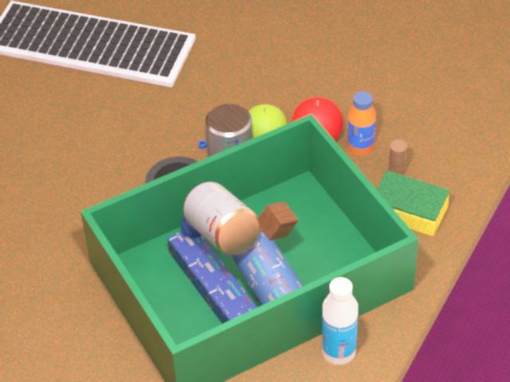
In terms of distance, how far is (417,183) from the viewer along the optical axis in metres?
2.179

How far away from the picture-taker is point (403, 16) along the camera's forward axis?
8.230ft

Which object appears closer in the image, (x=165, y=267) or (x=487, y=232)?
(x=165, y=267)

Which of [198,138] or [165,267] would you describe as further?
[198,138]

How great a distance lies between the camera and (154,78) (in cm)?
239.5

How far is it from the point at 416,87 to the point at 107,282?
0.665 meters

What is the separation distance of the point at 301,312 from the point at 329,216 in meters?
0.261

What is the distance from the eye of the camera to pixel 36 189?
88.45 inches

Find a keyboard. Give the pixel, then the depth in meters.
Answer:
[93,43], 2.455 meters

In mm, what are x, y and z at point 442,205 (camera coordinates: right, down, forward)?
(292, 23, 2149)

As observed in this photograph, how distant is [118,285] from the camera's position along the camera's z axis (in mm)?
2017

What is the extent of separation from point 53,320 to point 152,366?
6.88 inches

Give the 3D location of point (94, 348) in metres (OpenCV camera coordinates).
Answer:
(-0.236, 0.232, 2.030)

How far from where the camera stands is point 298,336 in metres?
2.008

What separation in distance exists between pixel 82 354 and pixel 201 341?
227 mm

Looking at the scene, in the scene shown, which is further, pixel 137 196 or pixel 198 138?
pixel 198 138

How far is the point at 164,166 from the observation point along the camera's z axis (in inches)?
88.30

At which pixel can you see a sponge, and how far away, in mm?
[415,201], 2153 mm

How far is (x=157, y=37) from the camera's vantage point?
2.462 m
